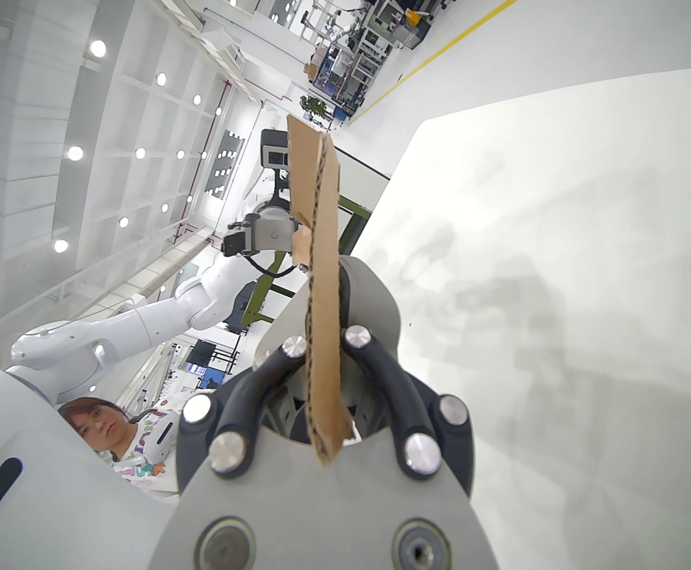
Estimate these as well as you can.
Question: Checking: how far is pixel [230, 61] from my camera right now? Round it.
Answer: ~5.0 metres

Question: How distant is pixel [580, 411] from pixel [414, 430]? Round it.
Answer: ~0.2 metres

Question: Range to pixel [295, 55]? Round it.
Answer: ~5.1 metres

Question: Pixel [147, 362] is less than 8 metres from camera, true? Write 1 for yes and 0 for no.
Answer: 1

Question: If you measured from the camera, how much farther would pixel [357, 236] be than pixel [414, 430]? Round it.
Answer: ~1.1 metres

Question: How far does pixel [200, 54] lie from the point of view of this shot? Round it.
Answer: ~5.0 metres

